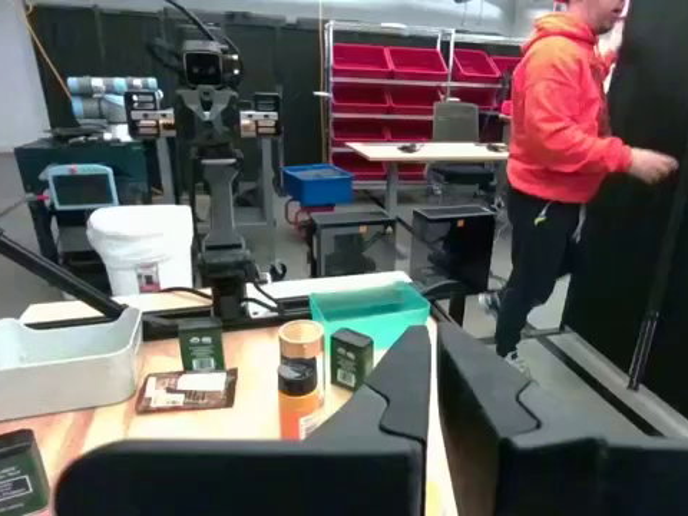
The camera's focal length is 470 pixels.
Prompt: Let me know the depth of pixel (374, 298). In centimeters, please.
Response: 84.8 cm, roughly.

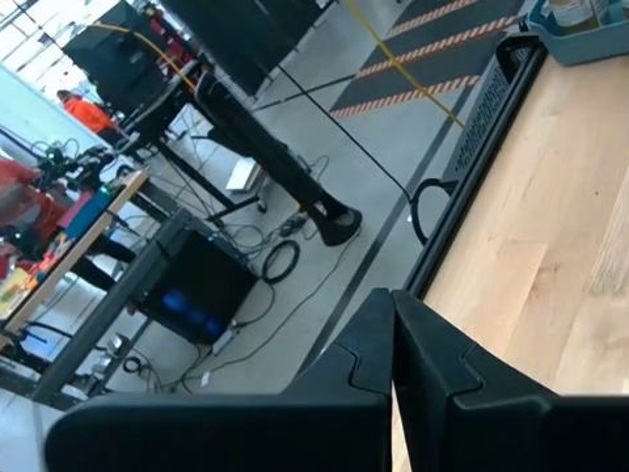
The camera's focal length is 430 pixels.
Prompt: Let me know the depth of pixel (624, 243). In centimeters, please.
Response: 34.5 cm, roughly.

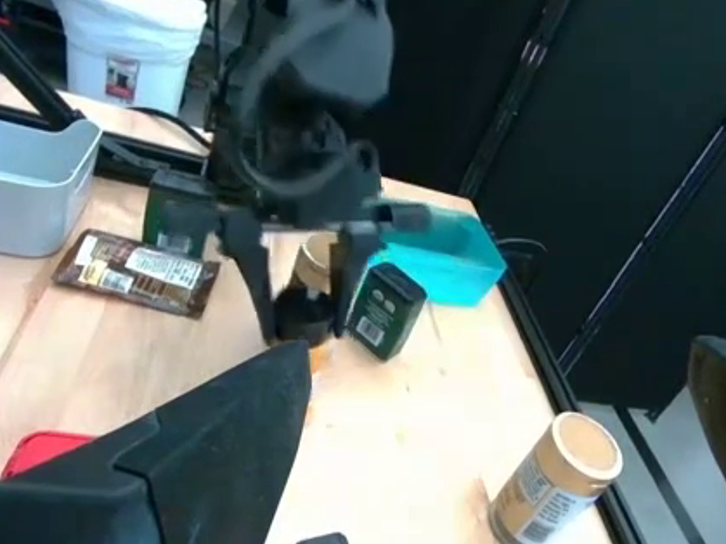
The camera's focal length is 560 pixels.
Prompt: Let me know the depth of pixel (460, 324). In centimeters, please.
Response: 65.3 cm, roughly.

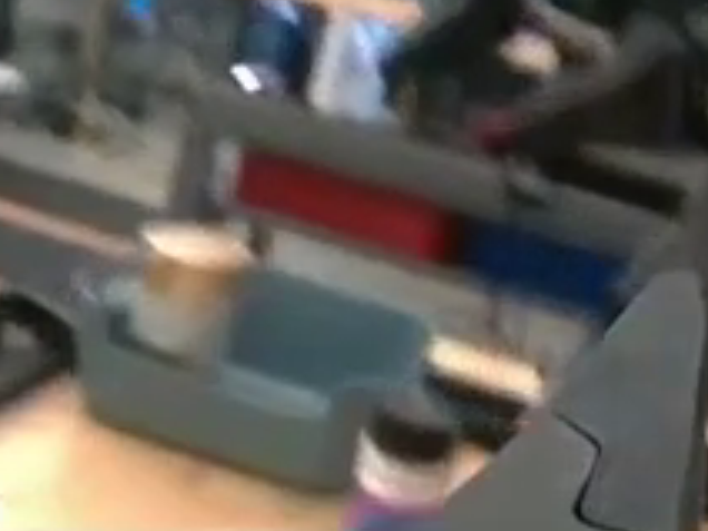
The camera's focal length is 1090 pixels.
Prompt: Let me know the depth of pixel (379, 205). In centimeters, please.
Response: 241.3 cm, roughly.

